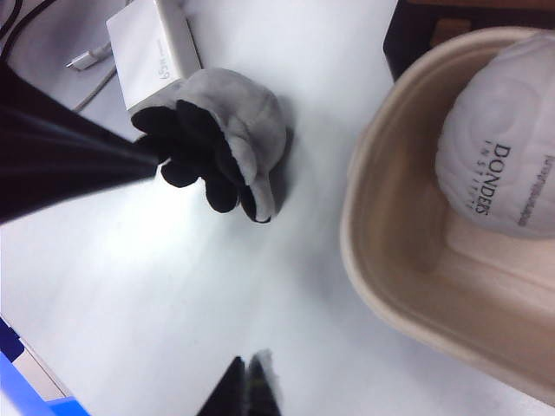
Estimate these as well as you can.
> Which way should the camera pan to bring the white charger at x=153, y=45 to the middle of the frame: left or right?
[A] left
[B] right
[A] left
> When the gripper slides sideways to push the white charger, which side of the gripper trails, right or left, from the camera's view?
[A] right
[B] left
[A] right
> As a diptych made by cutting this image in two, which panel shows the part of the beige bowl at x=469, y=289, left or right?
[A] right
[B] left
[A] right
